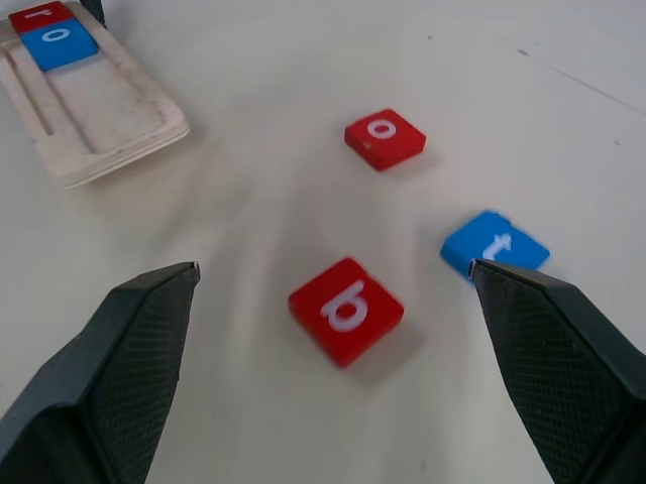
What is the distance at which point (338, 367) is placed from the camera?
138 mm

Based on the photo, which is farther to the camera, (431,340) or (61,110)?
(61,110)

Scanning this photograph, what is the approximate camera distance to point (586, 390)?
0.062 meters

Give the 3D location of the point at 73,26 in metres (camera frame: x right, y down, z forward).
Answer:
(-0.146, -0.129, 0.235)

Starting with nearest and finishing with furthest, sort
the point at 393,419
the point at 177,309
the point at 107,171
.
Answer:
the point at 177,309, the point at 393,419, the point at 107,171

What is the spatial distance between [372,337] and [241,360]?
1.83 inches

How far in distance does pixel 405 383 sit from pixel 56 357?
0.105 metres

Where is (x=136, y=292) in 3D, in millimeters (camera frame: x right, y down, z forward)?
(-33, 9, 73)

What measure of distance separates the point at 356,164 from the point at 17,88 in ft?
0.629

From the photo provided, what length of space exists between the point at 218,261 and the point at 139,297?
0.092 metres

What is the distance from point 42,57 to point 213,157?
0.126 m

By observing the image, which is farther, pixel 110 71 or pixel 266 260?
pixel 110 71

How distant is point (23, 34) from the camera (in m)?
0.226

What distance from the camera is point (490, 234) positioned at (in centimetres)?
16.0

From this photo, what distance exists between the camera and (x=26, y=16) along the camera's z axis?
24.0 cm

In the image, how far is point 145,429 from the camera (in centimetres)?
7.0

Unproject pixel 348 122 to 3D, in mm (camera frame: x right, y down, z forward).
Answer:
(17, -67, 221)

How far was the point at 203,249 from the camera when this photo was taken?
168 millimetres

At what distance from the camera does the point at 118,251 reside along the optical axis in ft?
0.554

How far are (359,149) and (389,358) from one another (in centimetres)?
10.6

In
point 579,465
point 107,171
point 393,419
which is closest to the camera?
point 579,465

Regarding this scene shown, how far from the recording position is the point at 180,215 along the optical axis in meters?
0.179

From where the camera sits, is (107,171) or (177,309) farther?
(107,171)
